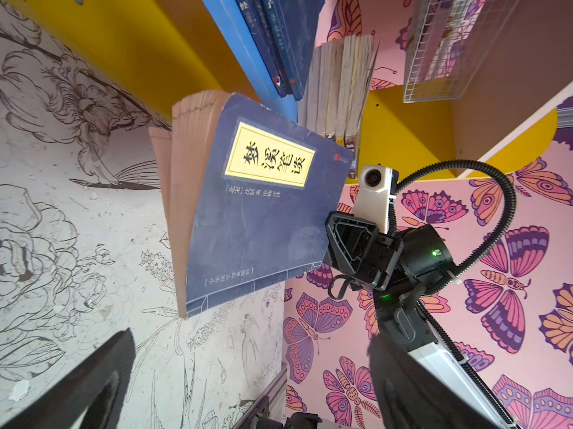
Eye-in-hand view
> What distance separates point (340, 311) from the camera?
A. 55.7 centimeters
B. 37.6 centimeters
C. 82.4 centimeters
C. 82.4 centimeters
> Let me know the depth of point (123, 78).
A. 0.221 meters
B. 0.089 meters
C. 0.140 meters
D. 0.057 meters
A. 0.221 meters
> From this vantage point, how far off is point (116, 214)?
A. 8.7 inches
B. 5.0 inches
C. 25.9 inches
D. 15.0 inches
A. 8.7 inches
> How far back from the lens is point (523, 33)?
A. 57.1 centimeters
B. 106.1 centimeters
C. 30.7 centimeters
C. 30.7 centimeters
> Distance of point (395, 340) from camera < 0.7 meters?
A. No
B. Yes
B. Yes
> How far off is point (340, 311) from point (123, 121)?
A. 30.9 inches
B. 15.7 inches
A. 30.9 inches
